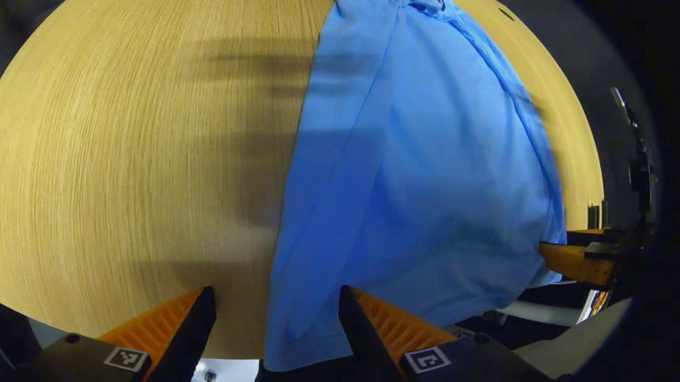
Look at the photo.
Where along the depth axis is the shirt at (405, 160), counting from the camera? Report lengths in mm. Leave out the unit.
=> 177
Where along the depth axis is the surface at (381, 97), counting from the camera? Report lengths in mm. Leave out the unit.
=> 176
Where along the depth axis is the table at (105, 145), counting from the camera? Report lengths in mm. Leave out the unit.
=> 118
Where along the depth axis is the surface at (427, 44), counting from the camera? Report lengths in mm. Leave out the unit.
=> 199
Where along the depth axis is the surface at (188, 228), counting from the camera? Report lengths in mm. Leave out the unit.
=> 136
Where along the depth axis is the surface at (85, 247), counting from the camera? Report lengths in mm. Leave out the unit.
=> 108
